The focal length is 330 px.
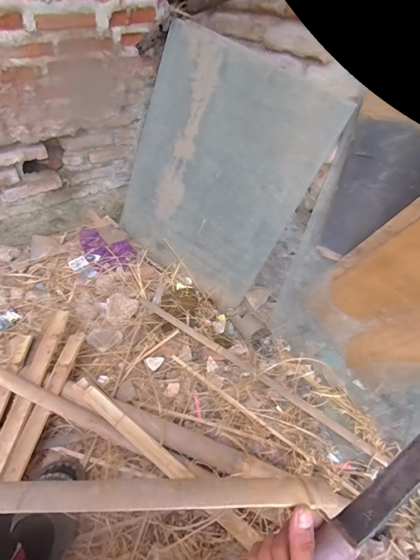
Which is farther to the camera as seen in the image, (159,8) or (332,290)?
(159,8)

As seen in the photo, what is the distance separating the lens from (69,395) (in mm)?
879

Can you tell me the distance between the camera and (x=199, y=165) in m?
1.11

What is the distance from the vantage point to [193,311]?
3.887 feet

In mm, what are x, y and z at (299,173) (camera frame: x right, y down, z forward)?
(248, -293, 917)

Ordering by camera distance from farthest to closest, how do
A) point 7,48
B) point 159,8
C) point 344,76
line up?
point 159,8, point 7,48, point 344,76

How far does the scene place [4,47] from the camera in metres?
0.93

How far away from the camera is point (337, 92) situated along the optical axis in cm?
82.8

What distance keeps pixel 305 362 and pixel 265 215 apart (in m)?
0.48

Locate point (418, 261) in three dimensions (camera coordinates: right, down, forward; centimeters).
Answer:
(48.2, -4.3, 76.8)

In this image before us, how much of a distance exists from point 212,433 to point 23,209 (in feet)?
3.43

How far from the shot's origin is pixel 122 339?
3.522 ft

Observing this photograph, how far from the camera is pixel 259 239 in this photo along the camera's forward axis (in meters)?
1.05

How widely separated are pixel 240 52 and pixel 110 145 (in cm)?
61.4

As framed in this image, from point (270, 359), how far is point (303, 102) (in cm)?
75.9

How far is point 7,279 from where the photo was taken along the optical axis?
46.93 inches

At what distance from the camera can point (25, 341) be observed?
974 mm

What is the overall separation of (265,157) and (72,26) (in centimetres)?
69.2

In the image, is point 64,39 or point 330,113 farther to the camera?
point 64,39

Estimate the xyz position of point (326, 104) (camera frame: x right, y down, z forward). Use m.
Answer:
(0.295, -0.442, 0.840)

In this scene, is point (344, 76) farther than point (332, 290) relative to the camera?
No

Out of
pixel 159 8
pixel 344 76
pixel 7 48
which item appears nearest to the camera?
pixel 344 76

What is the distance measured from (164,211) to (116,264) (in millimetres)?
272
